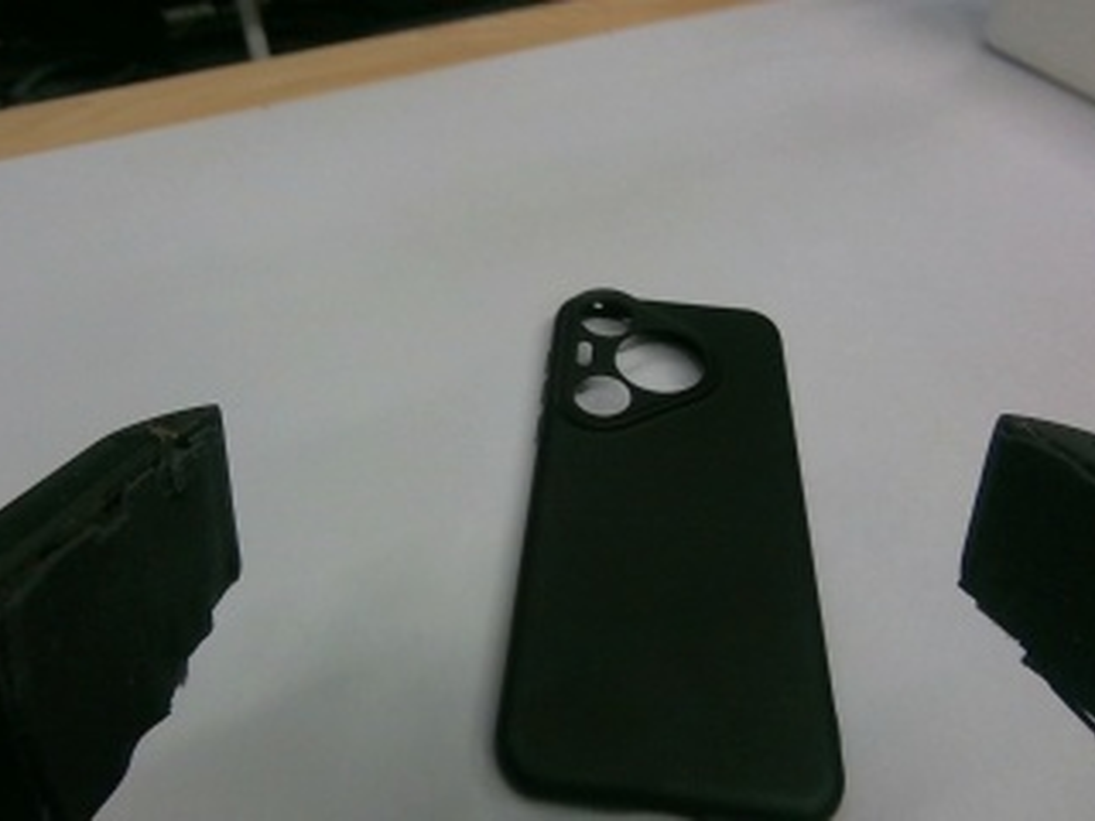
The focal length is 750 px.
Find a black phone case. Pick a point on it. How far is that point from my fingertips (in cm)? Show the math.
Where the fingertips would meet: pixel (593, 460), depth ≈ 11.4 cm
Black phone case: pixel (668, 716), depth ≈ 17.0 cm
Forward = object depth - fingertip depth = 17.0 - 11.4 = 5.6 cm
Right of the fingertips ≈ 2.2 cm
Down from the fingertips ≈ 6.2 cm
Total distance = √(forward² + right² + down²) = √(5.6² + 2.2² + 6.2²) = 8.6 cm
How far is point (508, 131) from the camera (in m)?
0.36
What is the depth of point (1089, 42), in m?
0.37
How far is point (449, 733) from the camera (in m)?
0.18
